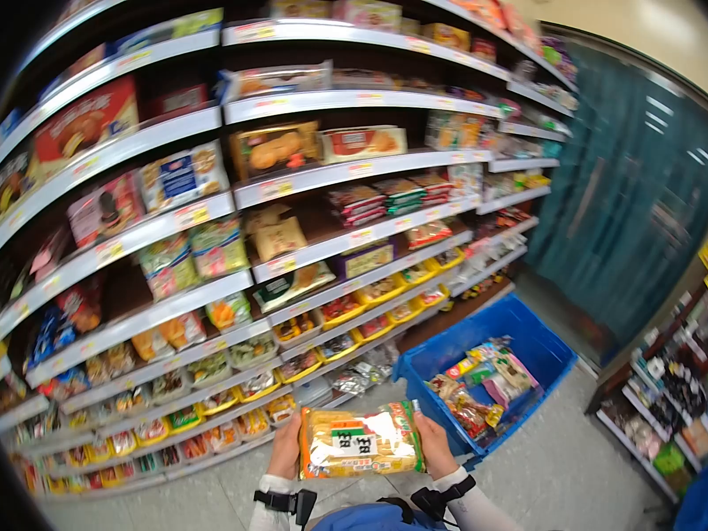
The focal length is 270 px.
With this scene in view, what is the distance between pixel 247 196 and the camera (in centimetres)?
49.8

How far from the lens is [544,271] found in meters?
1.595

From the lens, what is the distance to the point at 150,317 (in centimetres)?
50.0

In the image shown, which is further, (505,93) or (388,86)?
(505,93)

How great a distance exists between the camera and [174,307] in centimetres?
52.3

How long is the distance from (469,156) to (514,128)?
0.299 metres

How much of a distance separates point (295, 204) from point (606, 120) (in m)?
1.753

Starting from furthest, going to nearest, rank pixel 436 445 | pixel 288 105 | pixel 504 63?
pixel 504 63
pixel 288 105
pixel 436 445

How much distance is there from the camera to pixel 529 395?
32.81 inches

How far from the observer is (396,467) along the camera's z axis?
337mm

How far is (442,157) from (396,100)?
0.900 ft

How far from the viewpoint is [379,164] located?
634 mm

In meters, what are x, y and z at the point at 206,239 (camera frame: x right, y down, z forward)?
(-0.350, -0.064, 0.573)

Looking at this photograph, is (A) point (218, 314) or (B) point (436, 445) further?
(A) point (218, 314)

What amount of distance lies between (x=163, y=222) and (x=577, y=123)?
1.937 metres

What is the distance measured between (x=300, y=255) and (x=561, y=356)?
0.979 metres

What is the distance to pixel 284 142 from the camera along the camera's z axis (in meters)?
0.500

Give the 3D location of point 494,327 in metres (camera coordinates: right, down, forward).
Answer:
(0.599, 0.264, 1.035)

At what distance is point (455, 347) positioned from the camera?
95.4 cm

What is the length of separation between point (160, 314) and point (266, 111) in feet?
1.619

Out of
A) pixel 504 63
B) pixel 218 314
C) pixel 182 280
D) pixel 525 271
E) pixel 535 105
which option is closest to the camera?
pixel 182 280

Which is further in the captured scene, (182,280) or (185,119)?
(182,280)

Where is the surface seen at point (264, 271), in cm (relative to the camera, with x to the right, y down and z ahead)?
(-21.6, 1.4, 62.9)
